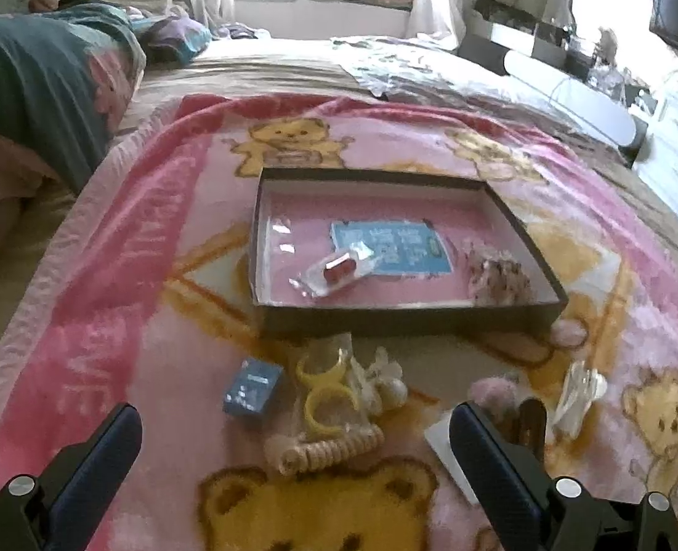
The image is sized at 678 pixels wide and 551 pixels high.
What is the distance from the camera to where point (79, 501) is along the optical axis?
0.059 metres

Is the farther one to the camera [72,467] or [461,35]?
[461,35]

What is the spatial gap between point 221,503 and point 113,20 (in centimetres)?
75.8

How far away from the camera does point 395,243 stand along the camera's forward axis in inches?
16.00

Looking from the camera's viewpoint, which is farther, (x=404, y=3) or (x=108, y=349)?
(x=404, y=3)

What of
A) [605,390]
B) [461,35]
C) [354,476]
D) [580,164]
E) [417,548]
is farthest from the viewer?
[461,35]

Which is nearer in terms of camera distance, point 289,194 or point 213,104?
point 289,194

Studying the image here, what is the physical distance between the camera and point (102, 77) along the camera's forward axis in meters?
0.404

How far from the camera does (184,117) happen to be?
1.980ft

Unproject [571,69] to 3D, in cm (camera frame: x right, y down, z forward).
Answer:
(150.2, -131.2, 180.5)

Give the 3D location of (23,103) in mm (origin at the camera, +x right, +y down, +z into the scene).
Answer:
(-339, -205, 280)

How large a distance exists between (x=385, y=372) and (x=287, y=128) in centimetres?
49.4

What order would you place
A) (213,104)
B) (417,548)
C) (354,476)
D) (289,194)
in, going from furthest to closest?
(213,104), (289,194), (354,476), (417,548)

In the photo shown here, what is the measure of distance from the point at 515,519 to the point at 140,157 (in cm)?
59.0

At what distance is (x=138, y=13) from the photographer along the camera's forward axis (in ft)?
4.586

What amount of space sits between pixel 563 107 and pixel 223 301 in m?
2.120

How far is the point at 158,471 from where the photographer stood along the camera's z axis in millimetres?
205

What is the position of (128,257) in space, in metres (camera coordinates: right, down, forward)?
(-0.221, -0.022, 0.357)

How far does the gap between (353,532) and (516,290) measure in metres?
0.266

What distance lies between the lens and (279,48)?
128.0 cm

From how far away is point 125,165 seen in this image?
46.2 cm

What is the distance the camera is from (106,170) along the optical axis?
0.425m

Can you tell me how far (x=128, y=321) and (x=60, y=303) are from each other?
3.47 inches
